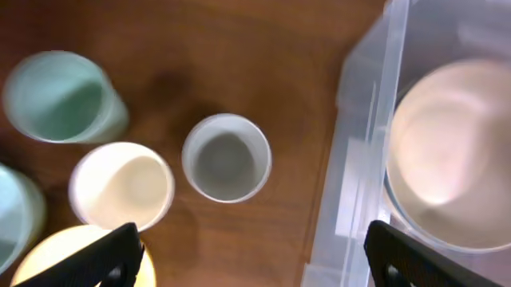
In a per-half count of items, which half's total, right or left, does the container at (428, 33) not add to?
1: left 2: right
1: left
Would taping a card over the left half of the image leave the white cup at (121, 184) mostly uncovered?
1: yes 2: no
2: no
